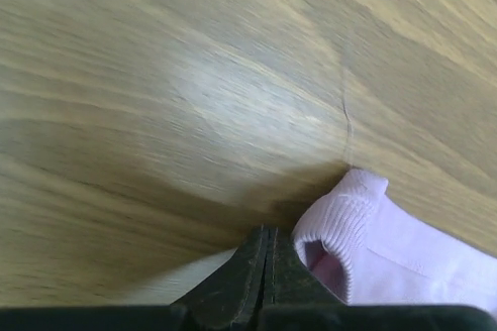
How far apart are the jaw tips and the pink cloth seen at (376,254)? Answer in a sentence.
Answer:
The separation between the fingertips and the pink cloth measures 63 millimetres.
